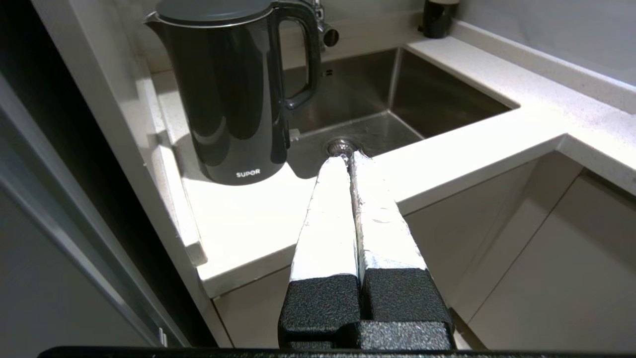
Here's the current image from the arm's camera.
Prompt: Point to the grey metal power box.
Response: I can't see the grey metal power box here.

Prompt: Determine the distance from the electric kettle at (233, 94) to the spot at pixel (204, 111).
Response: 4.3 centimetres

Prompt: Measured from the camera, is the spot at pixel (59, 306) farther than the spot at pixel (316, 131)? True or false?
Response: false

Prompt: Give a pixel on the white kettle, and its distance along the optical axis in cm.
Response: There isn't a white kettle in this view.

